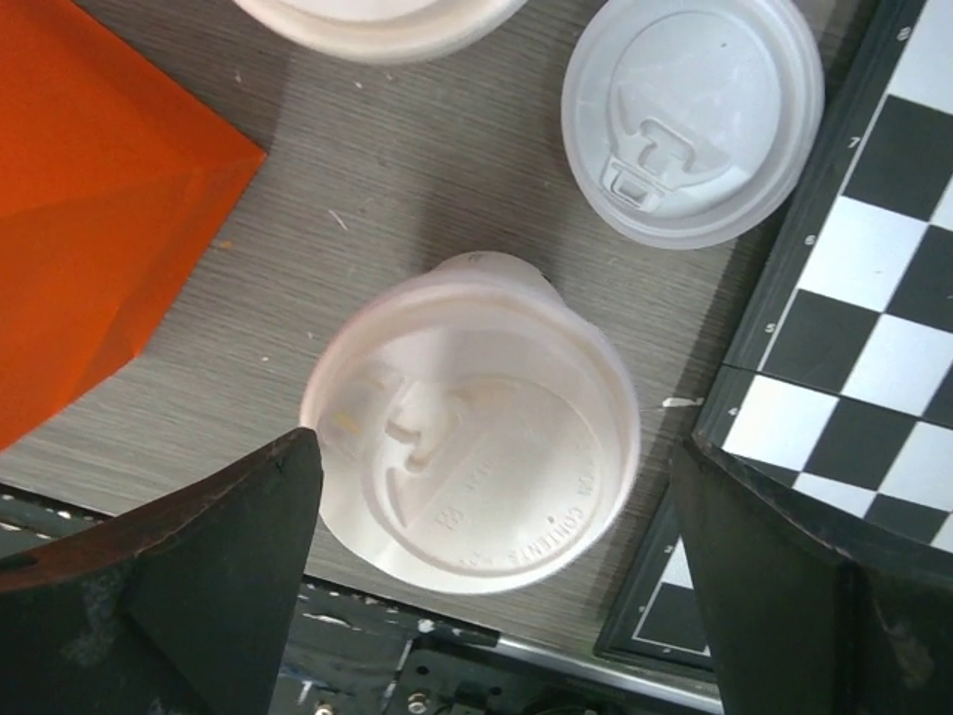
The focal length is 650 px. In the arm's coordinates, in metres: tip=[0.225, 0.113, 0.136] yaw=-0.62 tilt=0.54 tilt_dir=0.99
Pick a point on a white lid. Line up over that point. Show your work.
White lid: at (693, 82)
Where the gripper would land: (494, 443)
Offset right in the image ≈ 0.067 m
Offset up in the image ≈ 0.086 m
Image right, in the arm's axes = (cos(yaw), sin(yaw)) = (cos(-0.62), sin(-0.62)) = (0.814, -0.581)
Image up, in the arm's axes = (-sin(yaw), cos(yaw)) = (0.581, 0.814)
Move = offset right · image right + offset up · image up = 0.067 · (0.814, -0.581) + 0.086 · (0.581, 0.814) = (0.105, 0.031) m
Goal = tip + move = (0.225, 0.113) + (0.105, 0.031) = (0.330, 0.144) m
Distance to move = √(0.105² + 0.031²) = 0.109 m
Lined up before moving (within 0.02 m)? 0.109 ≥ 0.02, so no
